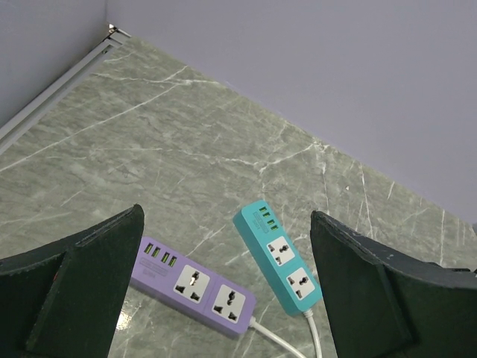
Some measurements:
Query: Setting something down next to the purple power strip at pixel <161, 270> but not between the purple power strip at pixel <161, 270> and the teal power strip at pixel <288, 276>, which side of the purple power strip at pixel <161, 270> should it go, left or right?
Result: left
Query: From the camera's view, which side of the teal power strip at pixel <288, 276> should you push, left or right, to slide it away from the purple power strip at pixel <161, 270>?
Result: left
